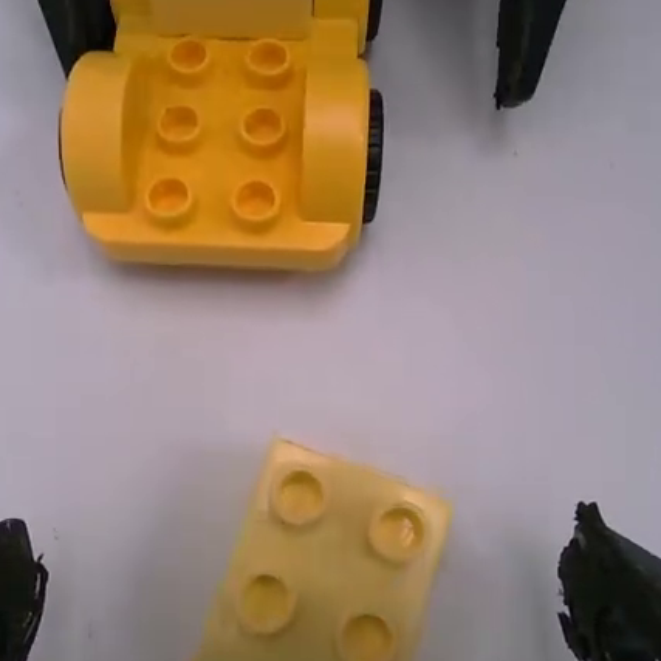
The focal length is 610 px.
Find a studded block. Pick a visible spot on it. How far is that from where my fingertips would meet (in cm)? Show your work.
Where the fingertips would meet: pixel (295, 557), depth ≈ 9.5 cm
Studded block: pixel (333, 573), depth ≈ 9.5 cm
Ahead = object depth - fingertip depth = 9.5 - 9.5 = 0.0 cm
Right of the fingertips ≈ 0.6 cm
Down from the fingertips ≈ 0.2 cm
Distance = √(ahead² + right² + down²) = √(0.0² + 0.6² + 0.2²) = 0.6 cm
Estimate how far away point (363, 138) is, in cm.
10.8
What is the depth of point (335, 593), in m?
0.094
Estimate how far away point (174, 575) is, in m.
0.113
